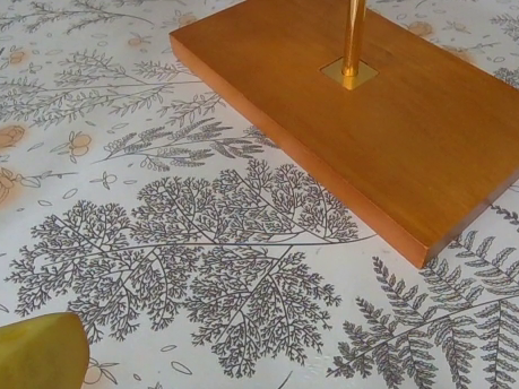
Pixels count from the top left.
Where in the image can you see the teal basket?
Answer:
I can't tell, because I don't see any teal basket.
